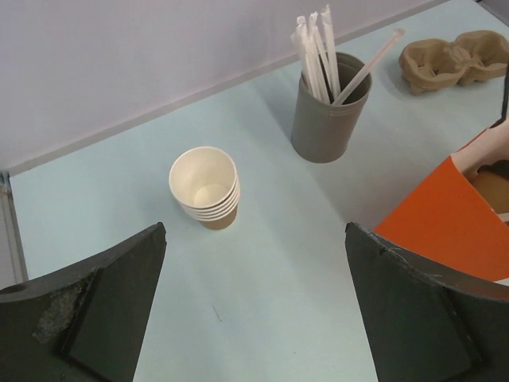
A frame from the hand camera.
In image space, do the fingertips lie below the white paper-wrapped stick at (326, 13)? Yes.
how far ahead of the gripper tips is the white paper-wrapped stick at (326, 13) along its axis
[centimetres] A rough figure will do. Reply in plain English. Close to 39 centimeters.
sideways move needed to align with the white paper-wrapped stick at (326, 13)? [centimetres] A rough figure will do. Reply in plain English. It comes to 10 centimeters to the right.
